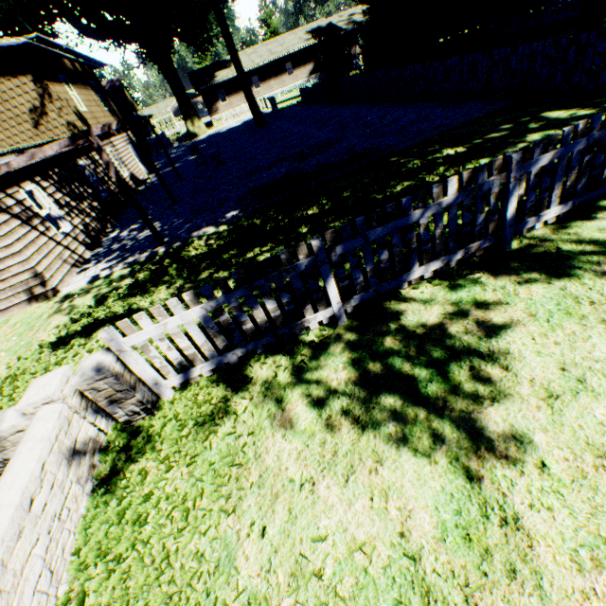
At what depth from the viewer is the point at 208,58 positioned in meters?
70.3

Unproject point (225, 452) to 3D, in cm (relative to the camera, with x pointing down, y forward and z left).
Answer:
(157, 319, 81)

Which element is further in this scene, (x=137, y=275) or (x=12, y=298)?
(x=12, y=298)

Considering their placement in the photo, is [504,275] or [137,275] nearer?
[504,275]

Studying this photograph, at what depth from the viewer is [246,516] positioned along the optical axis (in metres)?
2.65

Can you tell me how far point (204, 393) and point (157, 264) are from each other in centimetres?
532

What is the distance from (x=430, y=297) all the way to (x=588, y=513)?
8.10 ft

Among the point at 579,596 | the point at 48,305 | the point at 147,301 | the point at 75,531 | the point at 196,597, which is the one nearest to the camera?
the point at 579,596

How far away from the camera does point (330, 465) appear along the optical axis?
276 cm

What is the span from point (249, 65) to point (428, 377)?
49.6m

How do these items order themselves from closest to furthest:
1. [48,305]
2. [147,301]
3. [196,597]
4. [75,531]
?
[196,597] < [75,531] < [147,301] < [48,305]

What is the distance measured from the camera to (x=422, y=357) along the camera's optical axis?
3326 mm

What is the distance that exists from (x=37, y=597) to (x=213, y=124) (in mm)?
54756

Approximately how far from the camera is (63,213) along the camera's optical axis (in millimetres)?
10438

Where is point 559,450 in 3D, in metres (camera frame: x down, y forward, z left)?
(1.13, 2.32, -1.96)

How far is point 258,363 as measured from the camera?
397 cm

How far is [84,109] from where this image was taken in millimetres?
16391

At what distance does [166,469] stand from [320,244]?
9.61 feet

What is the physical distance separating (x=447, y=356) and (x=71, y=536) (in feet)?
13.5

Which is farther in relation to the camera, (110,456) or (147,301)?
(147,301)

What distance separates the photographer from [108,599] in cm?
247

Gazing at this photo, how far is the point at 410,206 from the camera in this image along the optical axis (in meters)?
3.54

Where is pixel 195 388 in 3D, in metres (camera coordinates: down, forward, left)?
(1.12, 3.96, 1.41)
